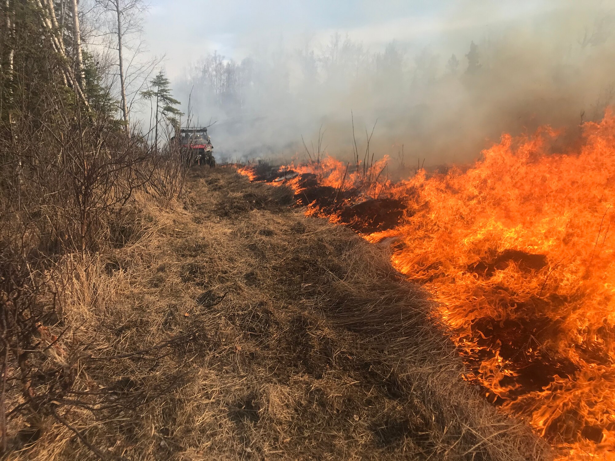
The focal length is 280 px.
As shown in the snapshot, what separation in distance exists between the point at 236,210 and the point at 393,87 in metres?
21.6

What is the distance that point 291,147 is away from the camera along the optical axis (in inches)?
846

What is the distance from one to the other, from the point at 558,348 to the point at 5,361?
14.5 ft

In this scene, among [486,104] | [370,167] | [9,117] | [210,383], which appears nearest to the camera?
[210,383]

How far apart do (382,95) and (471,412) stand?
23.5m

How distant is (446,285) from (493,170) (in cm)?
411

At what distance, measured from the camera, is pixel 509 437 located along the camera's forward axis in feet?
6.95

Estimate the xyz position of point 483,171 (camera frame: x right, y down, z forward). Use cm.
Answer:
(421, -141, 665)

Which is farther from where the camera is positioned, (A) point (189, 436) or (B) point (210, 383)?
(B) point (210, 383)

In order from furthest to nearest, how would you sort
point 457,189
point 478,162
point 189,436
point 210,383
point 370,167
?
point 370,167 > point 478,162 > point 457,189 > point 210,383 > point 189,436

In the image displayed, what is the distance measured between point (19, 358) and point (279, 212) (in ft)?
22.1

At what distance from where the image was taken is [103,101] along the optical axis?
3.95m

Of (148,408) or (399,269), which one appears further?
(399,269)

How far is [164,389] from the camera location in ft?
7.61

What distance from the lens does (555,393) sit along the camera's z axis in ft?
7.86

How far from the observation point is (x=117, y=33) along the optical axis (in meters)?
13.6

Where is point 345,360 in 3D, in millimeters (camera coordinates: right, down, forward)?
(391, 1327, 2844)

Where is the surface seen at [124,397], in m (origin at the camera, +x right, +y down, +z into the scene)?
(-1.45, 1.32, 2.20)

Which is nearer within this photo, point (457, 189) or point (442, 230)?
point (442, 230)

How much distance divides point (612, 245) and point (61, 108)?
7.50 meters

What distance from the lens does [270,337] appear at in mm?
3148

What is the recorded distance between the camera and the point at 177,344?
2771 mm

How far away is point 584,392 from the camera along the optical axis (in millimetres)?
2367
